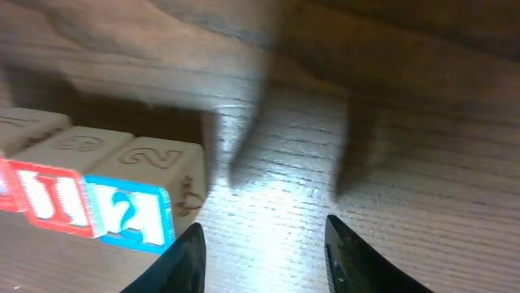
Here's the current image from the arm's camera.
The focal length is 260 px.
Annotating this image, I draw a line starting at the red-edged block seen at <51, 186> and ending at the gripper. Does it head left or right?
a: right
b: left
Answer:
a
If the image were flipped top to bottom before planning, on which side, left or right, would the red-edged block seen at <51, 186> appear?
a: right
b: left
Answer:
b
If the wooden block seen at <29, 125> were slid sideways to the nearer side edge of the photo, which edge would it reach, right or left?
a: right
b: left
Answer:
b
